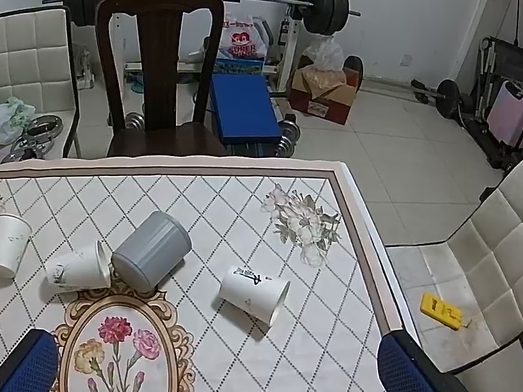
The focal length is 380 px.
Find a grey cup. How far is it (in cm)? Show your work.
Position in the image: (150, 253)
Endpoints: (132, 233), (171, 270)
Span in pixels = √((171 - 132)² + (270 - 233)²) = 54 px
True span ≈ 7.9 cm
Distance = focal length × true span / span in pixels = 380 × 7.9 / 54 = 55.6 cm
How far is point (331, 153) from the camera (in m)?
2.021
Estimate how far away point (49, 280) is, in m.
0.523
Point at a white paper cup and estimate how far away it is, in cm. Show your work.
Position in the image: (259, 295)
Endpoints: (221, 283), (281, 304)
Span in pixels = √((281 - 221)² + (304 - 283)²) = 64 px
True span ≈ 9.3 cm
Distance = focal length × true span / span in pixels = 380 × 9.3 / 64 = 55.2 cm
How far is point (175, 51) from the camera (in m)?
1.198
